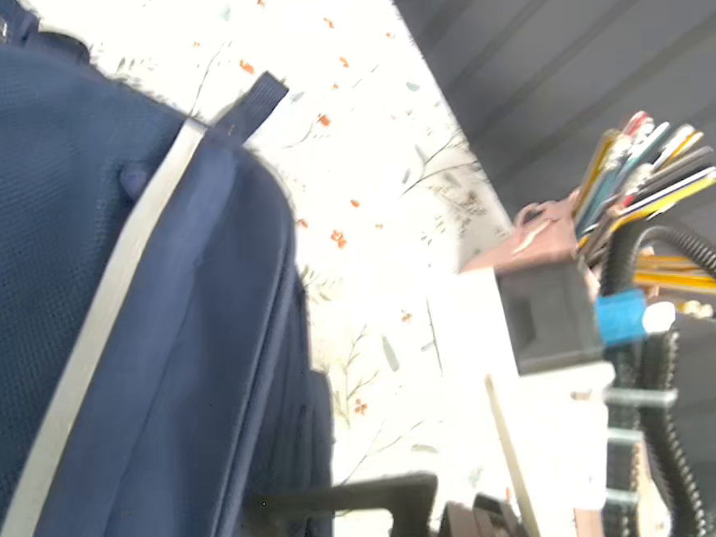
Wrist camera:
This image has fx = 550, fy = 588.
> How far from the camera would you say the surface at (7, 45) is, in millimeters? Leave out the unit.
213
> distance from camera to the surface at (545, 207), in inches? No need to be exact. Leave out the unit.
17
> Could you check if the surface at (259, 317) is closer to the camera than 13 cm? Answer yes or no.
no
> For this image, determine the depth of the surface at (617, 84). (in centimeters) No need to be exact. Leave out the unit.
53
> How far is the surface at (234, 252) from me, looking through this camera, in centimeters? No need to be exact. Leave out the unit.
24
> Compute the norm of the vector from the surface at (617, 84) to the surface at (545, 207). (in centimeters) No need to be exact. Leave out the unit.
17
